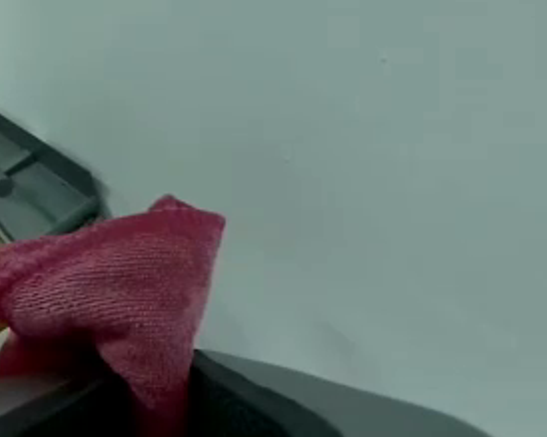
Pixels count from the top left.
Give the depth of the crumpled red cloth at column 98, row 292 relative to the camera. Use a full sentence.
The range from the camera to the crumpled red cloth at column 98, row 292 is 0.071m.
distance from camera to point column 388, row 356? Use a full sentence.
In this image, the depth of point column 388, row 356 is roughly 0.186m.
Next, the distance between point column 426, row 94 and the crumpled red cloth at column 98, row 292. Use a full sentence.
The distance from point column 426, row 94 to the crumpled red cloth at column 98, row 292 is 0.141m.
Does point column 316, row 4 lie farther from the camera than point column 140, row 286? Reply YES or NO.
YES
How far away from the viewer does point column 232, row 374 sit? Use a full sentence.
Seen from the camera, point column 232, row 374 lies at a depth of 0.083m.
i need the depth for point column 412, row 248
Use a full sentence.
The estimated depth of point column 412, row 248 from the camera is 0.153m.
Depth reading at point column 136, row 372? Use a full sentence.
As far as I can tell, point column 136, row 372 is 0.071m from the camera.
